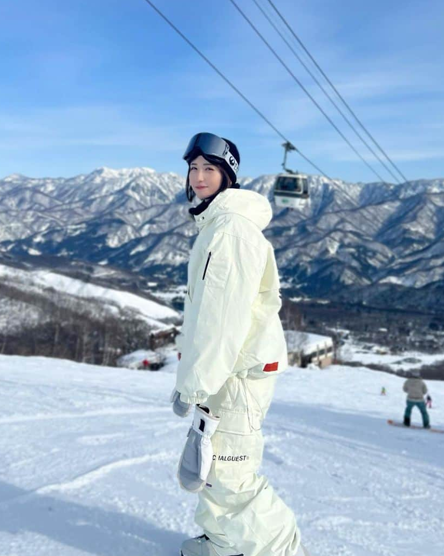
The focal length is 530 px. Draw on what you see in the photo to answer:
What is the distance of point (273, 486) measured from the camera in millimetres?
4048

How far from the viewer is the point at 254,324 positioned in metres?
2.33

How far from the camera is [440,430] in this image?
34.1 ft

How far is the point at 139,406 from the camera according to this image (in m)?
8.36

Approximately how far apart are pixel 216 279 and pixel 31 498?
1986 millimetres

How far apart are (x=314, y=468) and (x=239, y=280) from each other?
10.6ft

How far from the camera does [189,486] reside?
219 cm

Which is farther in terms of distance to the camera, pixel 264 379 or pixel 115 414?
pixel 115 414

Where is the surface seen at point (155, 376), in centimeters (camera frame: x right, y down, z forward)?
(-194, 285, 1544)

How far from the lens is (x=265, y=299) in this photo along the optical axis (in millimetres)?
2391

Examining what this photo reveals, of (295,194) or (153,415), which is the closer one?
(153,415)

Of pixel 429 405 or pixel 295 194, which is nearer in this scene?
pixel 429 405

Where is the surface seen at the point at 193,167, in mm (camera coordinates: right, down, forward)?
(-130, -516, 2529)

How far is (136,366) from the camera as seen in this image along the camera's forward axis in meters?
50.4

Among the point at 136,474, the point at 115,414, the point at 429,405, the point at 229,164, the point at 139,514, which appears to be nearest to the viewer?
the point at 229,164

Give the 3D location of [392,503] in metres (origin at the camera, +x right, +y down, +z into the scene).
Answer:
(1.27, 1.68, 3.87)

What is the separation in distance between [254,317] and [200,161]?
2.52ft

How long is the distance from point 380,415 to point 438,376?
224 feet

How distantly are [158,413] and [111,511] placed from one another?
459 cm

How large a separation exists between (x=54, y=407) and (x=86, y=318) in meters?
68.2

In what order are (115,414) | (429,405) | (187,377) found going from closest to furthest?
(187,377) < (115,414) < (429,405)

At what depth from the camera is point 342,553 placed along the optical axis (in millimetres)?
2814

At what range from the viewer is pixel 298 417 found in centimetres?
910
